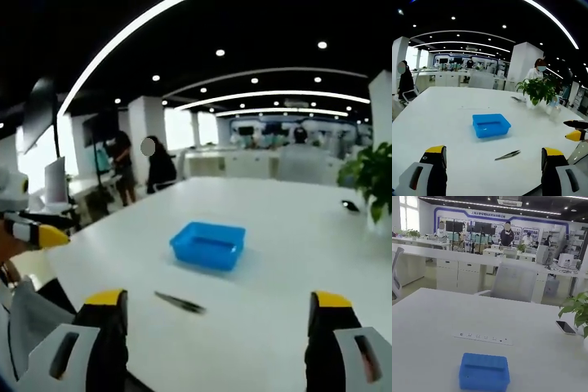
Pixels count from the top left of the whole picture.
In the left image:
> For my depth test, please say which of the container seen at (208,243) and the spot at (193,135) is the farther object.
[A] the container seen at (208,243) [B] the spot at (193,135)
B
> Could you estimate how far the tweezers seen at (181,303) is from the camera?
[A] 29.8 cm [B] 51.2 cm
A
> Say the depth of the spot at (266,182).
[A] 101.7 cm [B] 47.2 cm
A
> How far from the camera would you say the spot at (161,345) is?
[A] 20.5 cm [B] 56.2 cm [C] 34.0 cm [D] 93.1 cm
A
